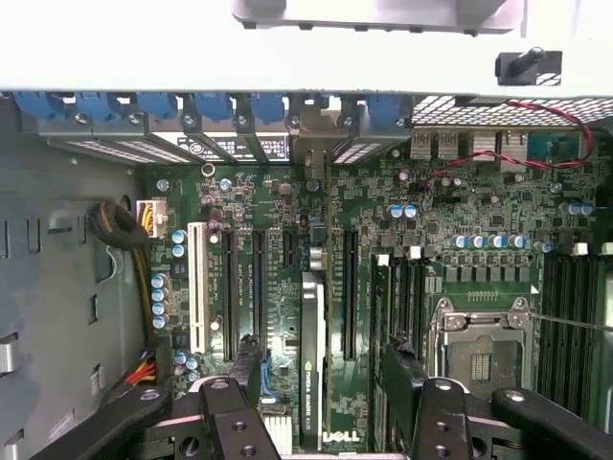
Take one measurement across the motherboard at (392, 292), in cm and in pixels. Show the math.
Physical span ≈ 31.3 cm
Edges: (153, 306), (601, 281)
Apparent span = sqrt((601 - 153)^2 + (306 - 281)^2) = 449 px
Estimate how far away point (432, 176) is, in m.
0.23
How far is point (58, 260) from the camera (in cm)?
16.9
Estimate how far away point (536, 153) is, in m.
0.26
